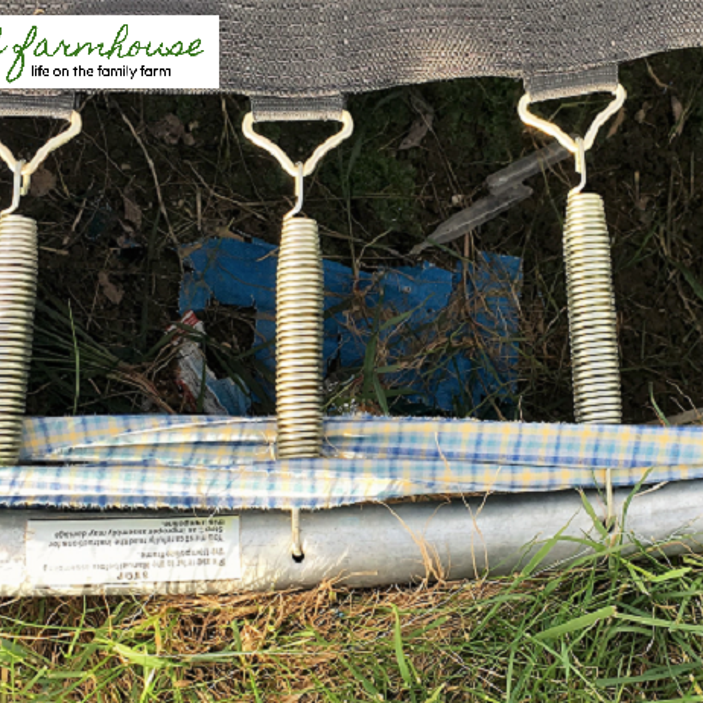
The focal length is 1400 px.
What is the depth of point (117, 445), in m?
0.693
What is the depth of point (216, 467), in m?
0.689
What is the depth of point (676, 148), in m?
0.845
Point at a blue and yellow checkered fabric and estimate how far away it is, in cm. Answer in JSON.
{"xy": [337, 477], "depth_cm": 67.2}
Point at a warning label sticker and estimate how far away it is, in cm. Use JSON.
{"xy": [133, 551], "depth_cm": 67.2}
